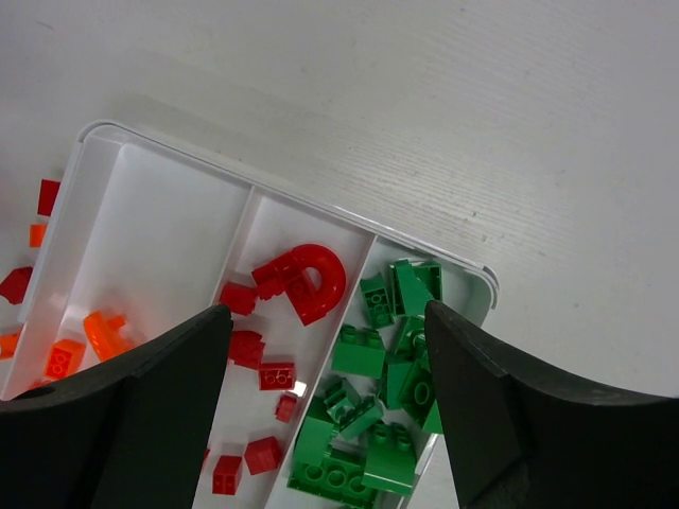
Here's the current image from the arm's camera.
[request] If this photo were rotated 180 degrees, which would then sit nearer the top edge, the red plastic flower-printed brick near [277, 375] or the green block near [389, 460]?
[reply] the green block
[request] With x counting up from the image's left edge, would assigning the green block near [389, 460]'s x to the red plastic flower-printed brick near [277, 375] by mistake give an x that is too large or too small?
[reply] too large
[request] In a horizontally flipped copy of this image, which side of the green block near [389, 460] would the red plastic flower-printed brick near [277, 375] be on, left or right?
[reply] right
